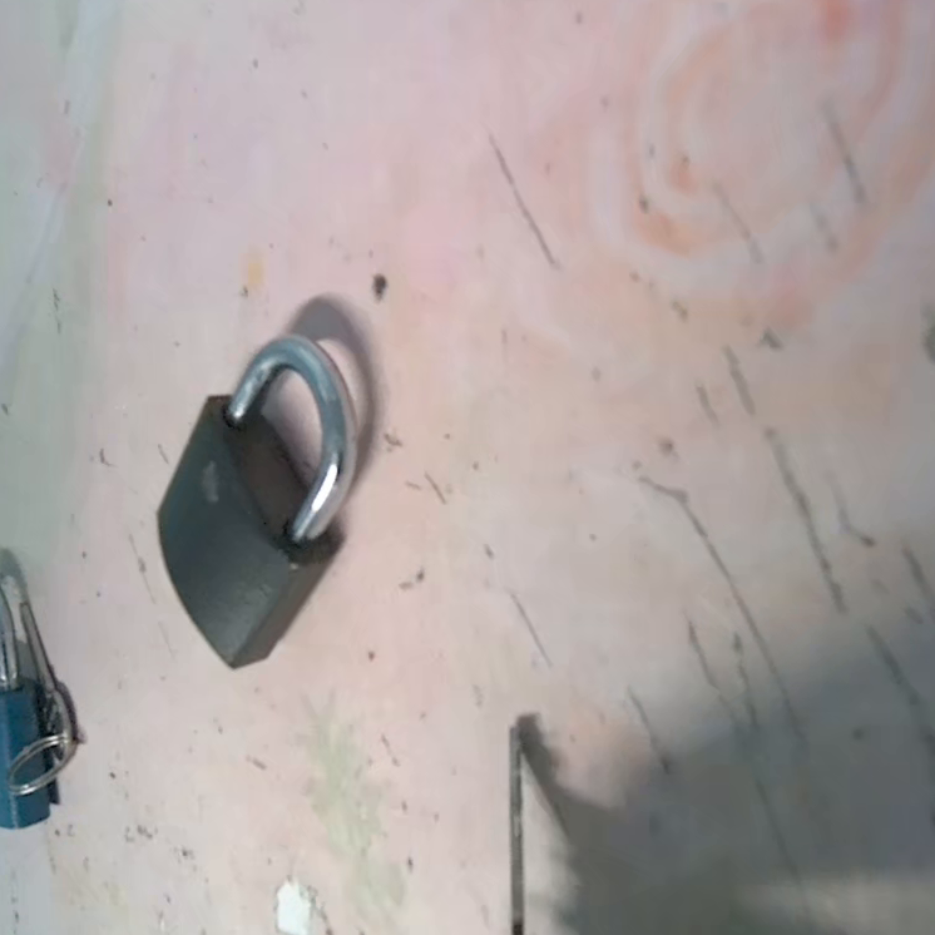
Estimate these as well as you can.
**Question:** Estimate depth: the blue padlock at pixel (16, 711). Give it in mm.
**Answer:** 224 mm or so.

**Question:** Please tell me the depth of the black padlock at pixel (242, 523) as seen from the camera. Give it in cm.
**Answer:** Approximately 12.9 cm.

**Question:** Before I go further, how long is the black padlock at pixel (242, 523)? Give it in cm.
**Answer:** It's 4.9 cm long.

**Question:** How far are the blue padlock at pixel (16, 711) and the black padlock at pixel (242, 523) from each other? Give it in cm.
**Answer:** Estimated: 13.9 cm.

